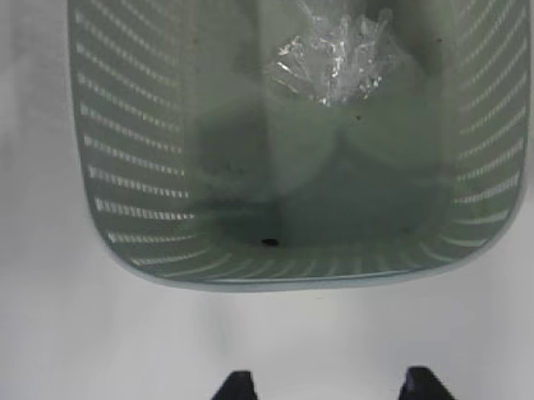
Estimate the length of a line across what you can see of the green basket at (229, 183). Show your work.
Actual size ≈ 15.2 cm
Opposite edges: (77, 131), (526, 131)
Size in pixels = 526 - 77 = 449 px
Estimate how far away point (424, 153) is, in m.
0.29
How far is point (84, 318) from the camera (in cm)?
30.2
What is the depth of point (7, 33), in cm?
31.6
